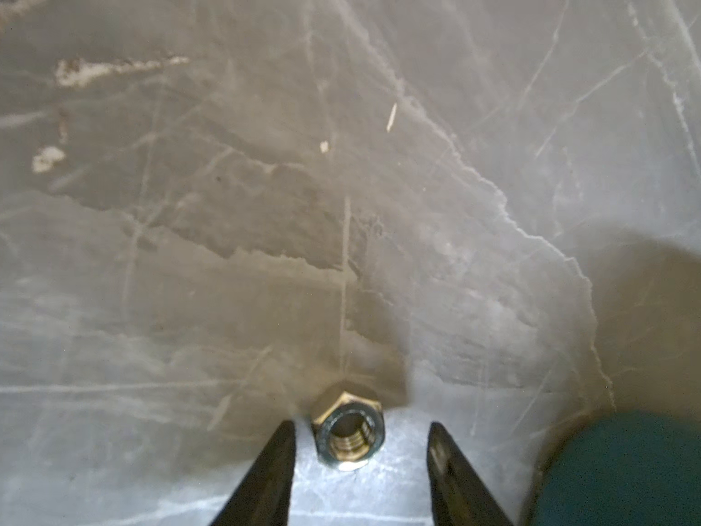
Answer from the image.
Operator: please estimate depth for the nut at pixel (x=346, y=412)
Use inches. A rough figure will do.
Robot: 4 inches
